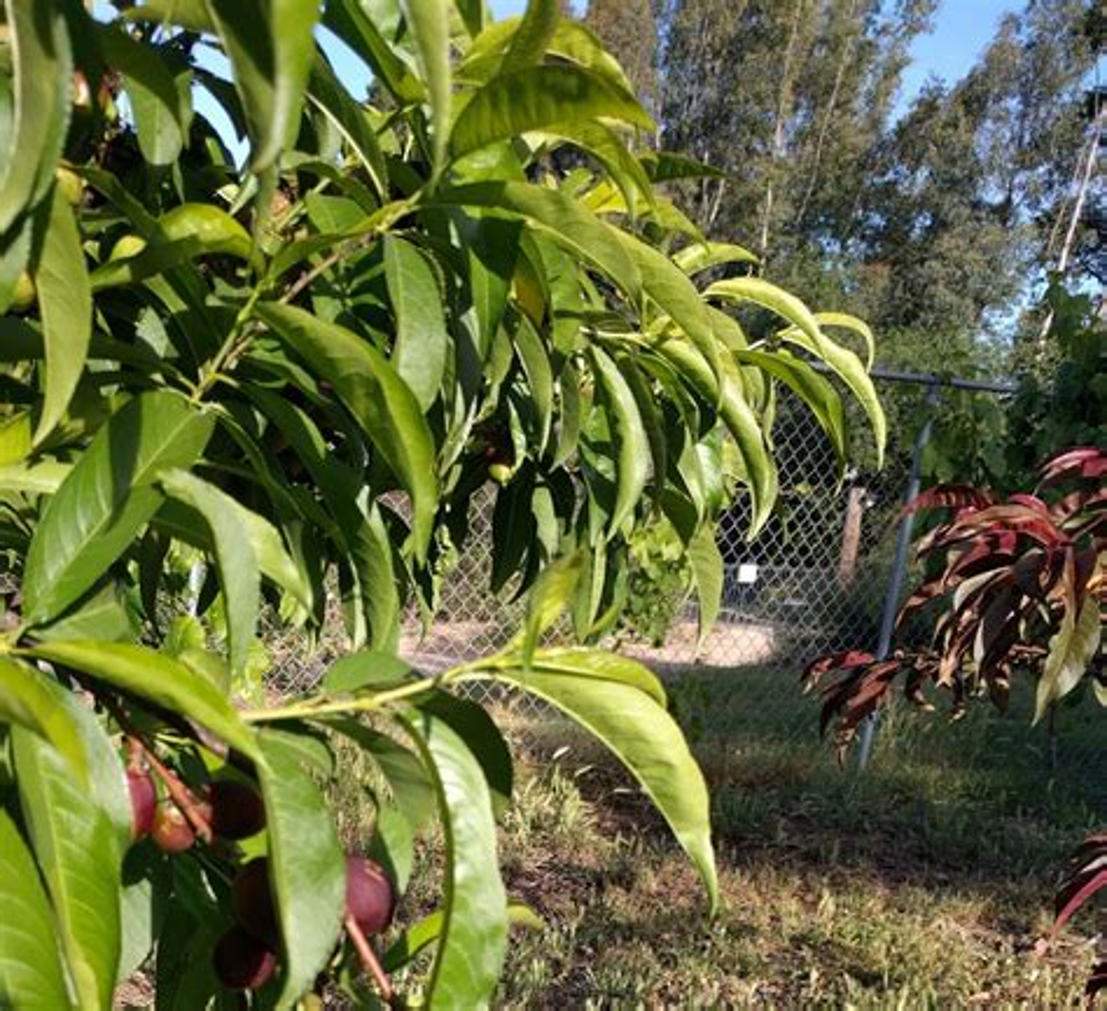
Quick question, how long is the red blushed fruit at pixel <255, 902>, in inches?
1.4 inches

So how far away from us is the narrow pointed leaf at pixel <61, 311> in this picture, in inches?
31.2 inches

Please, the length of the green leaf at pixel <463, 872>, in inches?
4.7 inches

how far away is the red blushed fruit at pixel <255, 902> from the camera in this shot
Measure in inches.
32.1 inches

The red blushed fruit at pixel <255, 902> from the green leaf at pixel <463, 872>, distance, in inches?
3.6 inches

